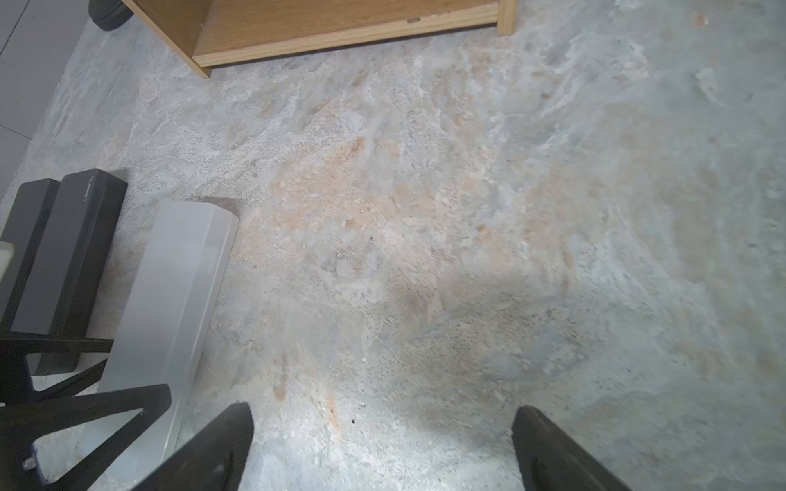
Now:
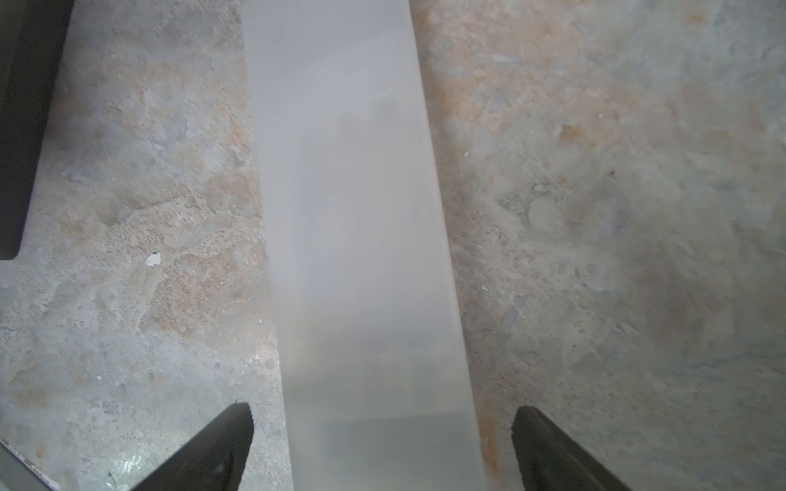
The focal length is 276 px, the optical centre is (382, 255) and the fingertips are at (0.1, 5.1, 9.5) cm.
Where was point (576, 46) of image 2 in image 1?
[346, 181]
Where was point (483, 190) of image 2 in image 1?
[313, 263]
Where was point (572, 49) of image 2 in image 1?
[344, 183]
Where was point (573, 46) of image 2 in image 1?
[345, 181]
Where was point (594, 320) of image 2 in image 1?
[375, 319]
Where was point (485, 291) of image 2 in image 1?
[320, 318]
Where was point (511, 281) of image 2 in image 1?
[332, 309]
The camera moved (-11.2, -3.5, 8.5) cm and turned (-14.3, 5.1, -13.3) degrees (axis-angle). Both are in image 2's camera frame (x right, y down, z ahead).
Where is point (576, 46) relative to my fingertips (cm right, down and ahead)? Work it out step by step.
Match in image 1: (346, 181)
Lens distortion: small
Corrected for the turn = (346, 181) rotated by (14.3, -5.1, 13.3) degrees = (344, 88)
Disparity in x = 344 - 576 = -232 px
Pixels from centre = 344 - 382 = -38 px
Depth = (focal length * move right - pixels from centre * move ahead) / disparity = (276 * (-11.2) - (-38) * 8.5) / (-232) = (-3091.2 - (-323)) / (-232) = -2768.2 / (-232) = 11.9 cm
Right of the camera ~ 8.4 cm
Down from the camera ~ -8.5 cm
Offset = (right, down, depth) - fingertips = (8.4, -8.5, 11.9) - (0.1, 5.1, 9.5) = (8.3, -13.6, 2.4) cm
Between the fingers? no
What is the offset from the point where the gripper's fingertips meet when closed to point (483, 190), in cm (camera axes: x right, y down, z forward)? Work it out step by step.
Match in image 1: (313, 263)
Lens distortion: small
Corrected for the turn = (313, 263) rotated by (14.3, -5.1, 13.3) degrees = (292, 173)
Disparity in x = 292 - 483 = -191 px
Pixels from centre = 292 - 382 = -90 px
Depth = (focal length * move right - pixels from centre * move ahead) / disparity = (276 * (-11.2) - (-90) * 8.5) / (-191) = (-3091.2 - (-765)) / (-191) = -2326.2 / (-191) = 12.2 cm
Right of the camera ~ 4.4 cm
Down from the camera ~ -2.7 cm
Offset = (right, down, depth) - fingertips = (4.4, -2.7, 12.2) - (0.1, 5.1, 9.5) = (4.3, -7.8, 2.7) cm
Between the fingers? no
